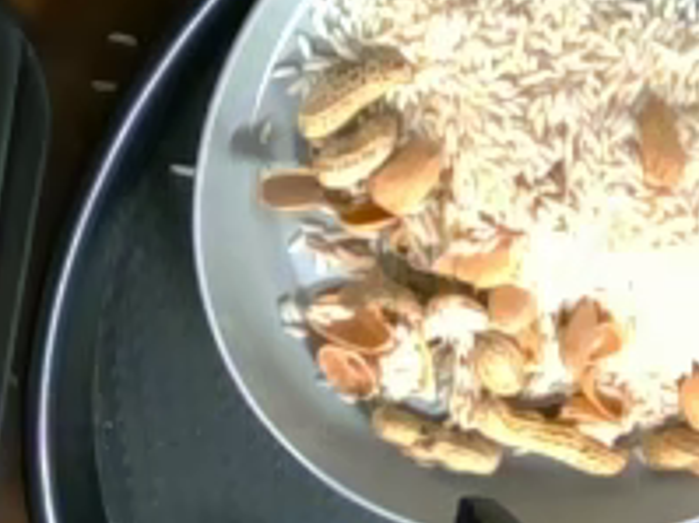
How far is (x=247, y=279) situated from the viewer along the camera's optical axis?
0.266 metres

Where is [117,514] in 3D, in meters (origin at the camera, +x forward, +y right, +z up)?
(0.303, -0.062, -0.066)

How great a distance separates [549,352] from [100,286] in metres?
0.109

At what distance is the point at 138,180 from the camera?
0.840ft

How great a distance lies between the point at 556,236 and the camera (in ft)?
0.853

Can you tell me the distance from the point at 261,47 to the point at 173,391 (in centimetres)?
9.6

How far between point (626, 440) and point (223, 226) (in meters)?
0.125

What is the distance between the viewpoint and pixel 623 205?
262 millimetres

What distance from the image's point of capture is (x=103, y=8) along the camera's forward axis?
25.0cm

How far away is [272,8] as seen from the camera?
23.7 cm

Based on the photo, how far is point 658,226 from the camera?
26.6 cm

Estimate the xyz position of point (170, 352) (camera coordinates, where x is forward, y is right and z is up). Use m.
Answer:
(0.286, -0.045, -0.023)

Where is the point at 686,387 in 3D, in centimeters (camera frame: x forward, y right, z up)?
(30.0, 8.3, -3.1)

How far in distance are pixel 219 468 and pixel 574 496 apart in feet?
0.300

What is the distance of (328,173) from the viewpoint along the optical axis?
251 millimetres

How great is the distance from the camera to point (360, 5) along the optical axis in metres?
0.246
